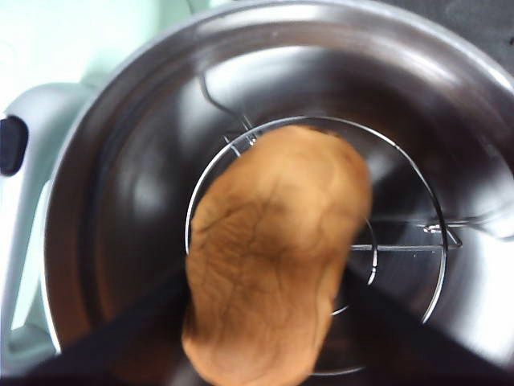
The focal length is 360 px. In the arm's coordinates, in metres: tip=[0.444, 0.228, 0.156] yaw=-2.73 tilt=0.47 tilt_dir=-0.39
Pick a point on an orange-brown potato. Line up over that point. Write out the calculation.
Orange-brown potato: pixel (273, 258)
Going straight down, the gripper lands at: (266, 278)
Offset right in the image ≈ 0.010 m
Offset up in the image ≈ 0.013 m
Image right, in the arm's axes = (cos(yaw), sin(yaw)) = (cos(-2.73), sin(-2.73)) = (-0.916, -0.400)
Image up, in the arm's axes = (-sin(yaw), cos(yaw)) = (0.400, -0.916)
Move = offset right × image right + offset up × image up = 0.010 × (-0.916, -0.400) + 0.013 × (0.400, -0.916) = (-0.004, -0.016) m
Target = tip + move = (0.444, 0.228) + (-0.004, -0.016) = (0.440, 0.212) m
Length of the move = √((-0.004)² + (-0.016)²) = 0.016 m
Already lined up (within 0.02 m)? 0.016 < 0.02, so yes
